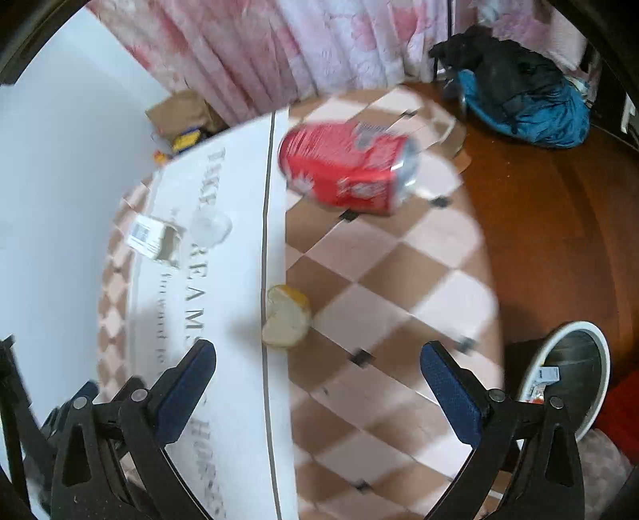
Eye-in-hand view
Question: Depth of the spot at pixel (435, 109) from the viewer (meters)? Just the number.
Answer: 0.267

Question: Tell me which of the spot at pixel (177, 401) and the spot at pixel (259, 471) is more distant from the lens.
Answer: spot at pixel (259, 471)

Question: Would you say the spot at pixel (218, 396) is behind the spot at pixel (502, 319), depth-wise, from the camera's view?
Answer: No.

